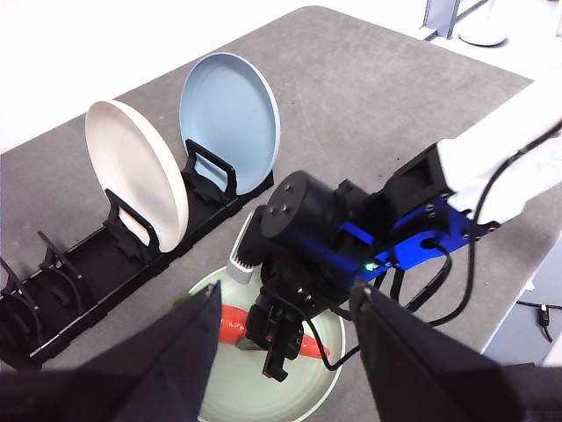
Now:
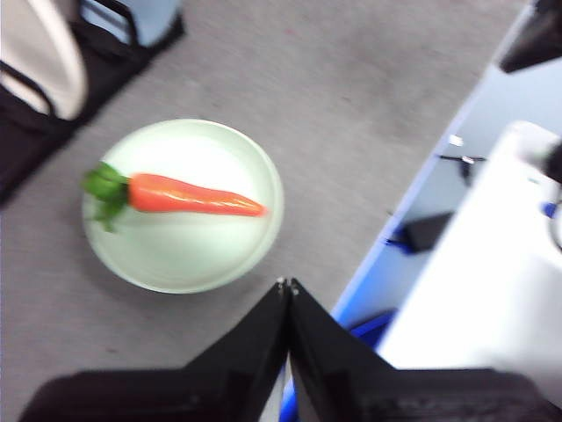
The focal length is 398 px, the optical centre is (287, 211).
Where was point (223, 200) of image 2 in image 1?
hidden
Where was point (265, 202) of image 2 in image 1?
[330, 348]
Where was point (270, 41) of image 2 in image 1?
hidden
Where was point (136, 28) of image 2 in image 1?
[234, 181]
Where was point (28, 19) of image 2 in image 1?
[154, 175]
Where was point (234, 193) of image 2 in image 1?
hidden
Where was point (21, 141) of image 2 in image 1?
[126, 266]
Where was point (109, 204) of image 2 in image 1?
hidden
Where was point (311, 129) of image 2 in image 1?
hidden
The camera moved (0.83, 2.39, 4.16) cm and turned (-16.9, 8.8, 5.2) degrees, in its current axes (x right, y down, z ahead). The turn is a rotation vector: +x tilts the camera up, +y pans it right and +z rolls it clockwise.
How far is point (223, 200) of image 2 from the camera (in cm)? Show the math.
In image 1: hidden, so can't triangulate
Depth by eye ≈ 42.4 cm
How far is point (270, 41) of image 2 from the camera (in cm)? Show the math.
In image 1: hidden, so can't triangulate
Depth by eye ≈ 54.7 cm
